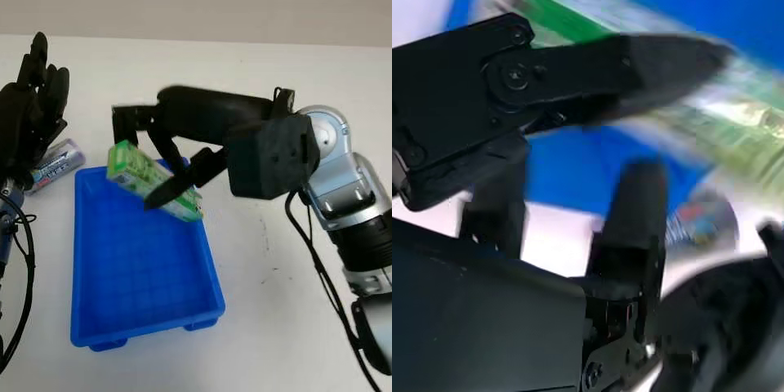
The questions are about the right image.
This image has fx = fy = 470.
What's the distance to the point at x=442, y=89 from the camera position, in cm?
7.8
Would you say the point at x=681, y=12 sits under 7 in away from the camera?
Nope
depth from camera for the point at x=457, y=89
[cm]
8.0
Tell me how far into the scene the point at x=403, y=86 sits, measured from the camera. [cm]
7.4
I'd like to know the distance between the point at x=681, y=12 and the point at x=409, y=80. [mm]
230
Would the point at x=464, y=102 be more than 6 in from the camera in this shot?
Nope
